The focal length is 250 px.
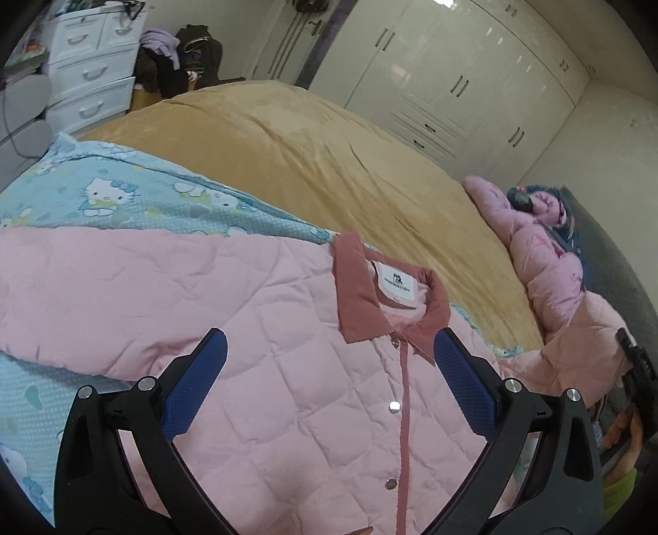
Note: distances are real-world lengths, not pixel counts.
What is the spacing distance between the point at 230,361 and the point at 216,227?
0.198 meters

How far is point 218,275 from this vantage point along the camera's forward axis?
0.259 meters

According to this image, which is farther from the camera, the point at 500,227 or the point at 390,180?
the point at 500,227

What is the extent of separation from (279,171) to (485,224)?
1.134 m

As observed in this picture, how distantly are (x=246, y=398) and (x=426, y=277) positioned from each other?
36.1cm

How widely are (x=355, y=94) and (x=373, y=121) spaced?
308 mm

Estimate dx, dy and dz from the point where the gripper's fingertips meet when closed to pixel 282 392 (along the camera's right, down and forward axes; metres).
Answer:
(-0.045, 0.094, 0.092)

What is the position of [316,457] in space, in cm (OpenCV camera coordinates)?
(-1.2, 18.7, 18.9)

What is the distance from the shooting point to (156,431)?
4.3cm

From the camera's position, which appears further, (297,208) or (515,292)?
(515,292)

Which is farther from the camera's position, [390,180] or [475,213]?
[475,213]

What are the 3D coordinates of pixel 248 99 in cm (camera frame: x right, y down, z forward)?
(-28.9, -58.6, 75.1)

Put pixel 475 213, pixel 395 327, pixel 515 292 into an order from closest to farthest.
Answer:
pixel 395 327 → pixel 515 292 → pixel 475 213

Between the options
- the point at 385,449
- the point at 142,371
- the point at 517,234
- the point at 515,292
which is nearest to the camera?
the point at 142,371

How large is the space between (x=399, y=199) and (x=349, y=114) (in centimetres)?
84.2

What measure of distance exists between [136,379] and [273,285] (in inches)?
7.30

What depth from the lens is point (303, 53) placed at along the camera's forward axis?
74.66 inches

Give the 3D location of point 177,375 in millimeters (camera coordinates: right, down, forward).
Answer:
(-51, 39, 68)

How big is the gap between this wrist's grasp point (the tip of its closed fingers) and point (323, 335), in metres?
0.165

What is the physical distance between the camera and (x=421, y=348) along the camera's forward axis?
1.115ft

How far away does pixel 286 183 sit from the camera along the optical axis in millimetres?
488

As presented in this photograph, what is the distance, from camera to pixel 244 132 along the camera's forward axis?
0.561m

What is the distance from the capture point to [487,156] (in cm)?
203.7

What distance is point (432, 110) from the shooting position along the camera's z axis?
1900 mm

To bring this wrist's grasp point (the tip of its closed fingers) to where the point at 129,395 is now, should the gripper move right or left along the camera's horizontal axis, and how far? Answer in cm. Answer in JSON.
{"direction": "left", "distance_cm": 6.1}

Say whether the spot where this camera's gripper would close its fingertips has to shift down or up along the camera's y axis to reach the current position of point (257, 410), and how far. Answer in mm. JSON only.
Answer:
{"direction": "down", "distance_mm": 102}

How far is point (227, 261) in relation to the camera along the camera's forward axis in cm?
27.7
